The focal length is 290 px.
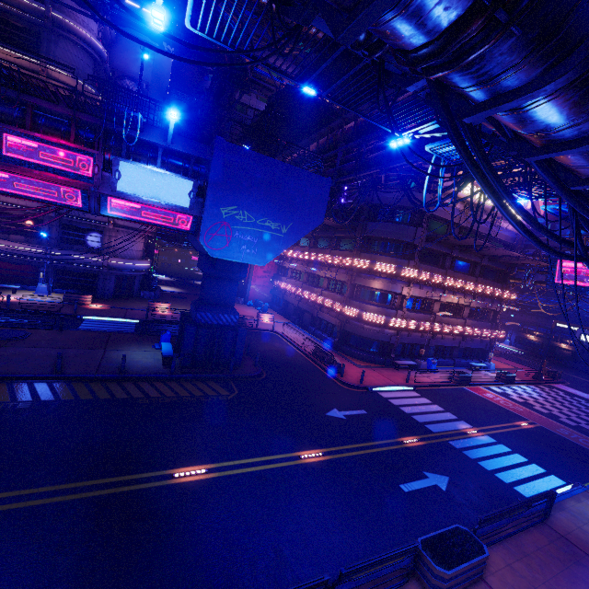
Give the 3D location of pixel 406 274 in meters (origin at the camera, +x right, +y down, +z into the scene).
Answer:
(10.03, -1.78, 26.42)

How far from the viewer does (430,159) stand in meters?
14.4

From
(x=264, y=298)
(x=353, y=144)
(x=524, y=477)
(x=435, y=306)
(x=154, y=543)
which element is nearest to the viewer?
(x=154, y=543)

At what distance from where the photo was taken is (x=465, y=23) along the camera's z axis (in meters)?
2.61

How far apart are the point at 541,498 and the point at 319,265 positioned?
27847mm

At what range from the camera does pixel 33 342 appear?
18.1 m

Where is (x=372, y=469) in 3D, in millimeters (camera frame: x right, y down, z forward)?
(3385, 7632, 12820)

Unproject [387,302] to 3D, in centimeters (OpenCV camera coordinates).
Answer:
(887, 74, 2797)

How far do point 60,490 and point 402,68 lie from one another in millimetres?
13661

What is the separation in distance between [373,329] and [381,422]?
11.6 meters

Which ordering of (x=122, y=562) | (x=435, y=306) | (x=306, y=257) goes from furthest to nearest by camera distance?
1. (x=306, y=257)
2. (x=435, y=306)
3. (x=122, y=562)

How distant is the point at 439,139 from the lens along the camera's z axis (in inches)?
535

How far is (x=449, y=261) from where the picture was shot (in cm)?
2995

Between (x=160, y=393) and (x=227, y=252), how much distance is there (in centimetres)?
836

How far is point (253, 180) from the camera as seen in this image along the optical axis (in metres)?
16.5

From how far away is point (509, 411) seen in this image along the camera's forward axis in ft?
75.4

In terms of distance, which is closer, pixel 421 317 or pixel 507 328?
pixel 421 317

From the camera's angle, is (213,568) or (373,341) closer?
(213,568)

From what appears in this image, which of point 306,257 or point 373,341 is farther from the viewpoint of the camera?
point 306,257

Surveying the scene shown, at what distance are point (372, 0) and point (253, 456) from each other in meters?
13.5

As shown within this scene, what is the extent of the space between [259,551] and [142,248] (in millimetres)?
34418

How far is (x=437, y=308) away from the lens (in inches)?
1200

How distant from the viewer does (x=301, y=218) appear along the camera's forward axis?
18125 mm
